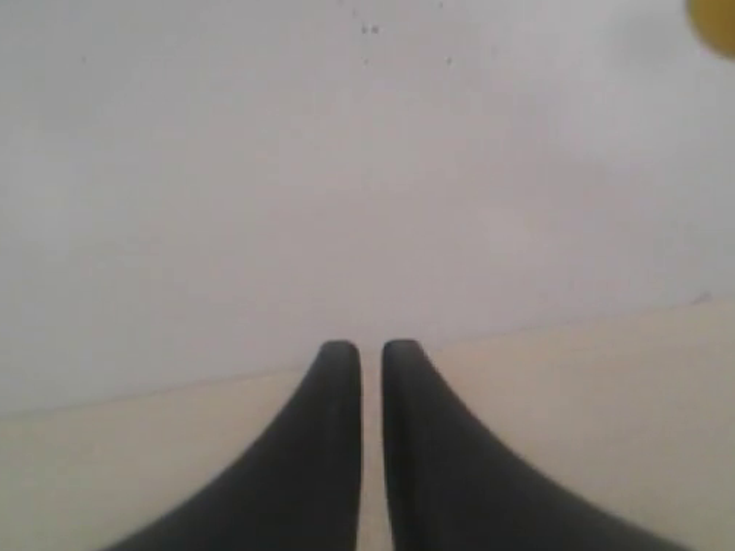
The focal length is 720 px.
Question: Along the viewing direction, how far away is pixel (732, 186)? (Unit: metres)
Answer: 0.681 metres

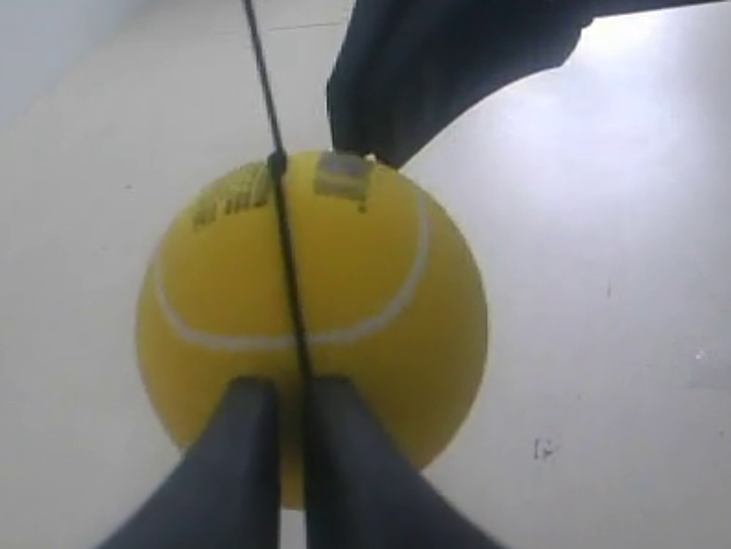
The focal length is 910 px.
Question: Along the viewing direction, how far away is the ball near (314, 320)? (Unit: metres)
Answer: 0.124 metres

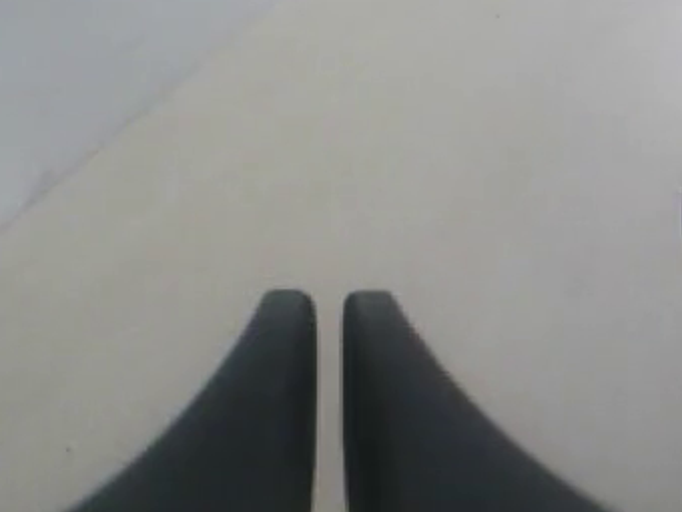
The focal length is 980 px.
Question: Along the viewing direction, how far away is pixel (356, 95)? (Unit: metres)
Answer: 0.624 metres

